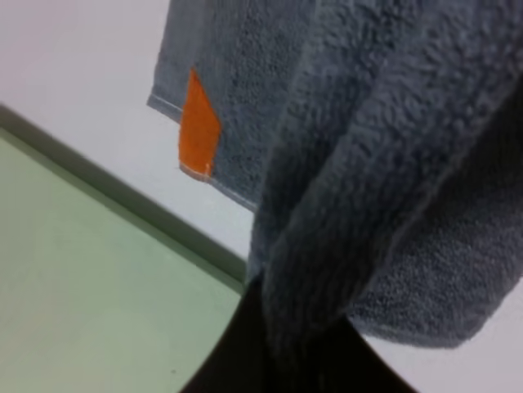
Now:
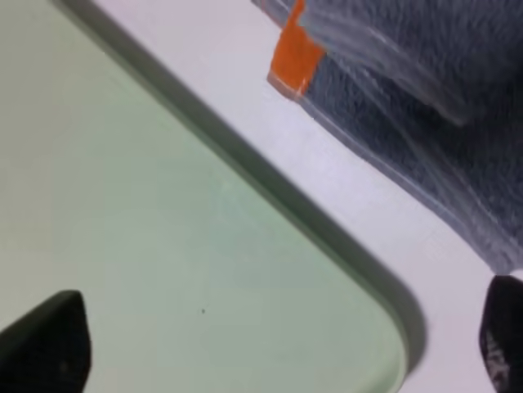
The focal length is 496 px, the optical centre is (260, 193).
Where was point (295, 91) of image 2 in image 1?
[203, 174]
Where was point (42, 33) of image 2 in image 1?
out of view
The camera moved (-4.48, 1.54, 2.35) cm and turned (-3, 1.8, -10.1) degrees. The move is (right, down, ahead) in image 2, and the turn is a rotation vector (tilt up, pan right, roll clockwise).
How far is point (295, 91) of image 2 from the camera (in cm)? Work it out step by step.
Match in image 1: (203, 174)
Lens distortion: small
Without the rotation = (203, 174) rotated by (3, -1.8, 10.1) degrees = (194, 137)
Shift in x = 194 − 295 = -101 px
Pixels from centre = 194 − 260 = -66 px
Depth = (focal length × move right − pixels from centre × move ahead) / shift = (496 × (-4.48) − (-66) × 2.35) / (-101) = (-2222.08 − (-155.1)) / (-101) = -2066.98 / (-101) = 20.5 cm
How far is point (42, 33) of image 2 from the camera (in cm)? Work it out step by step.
Match in image 1: out of view, so can't triangulate
Estimated depth ≈ 26.6 cm
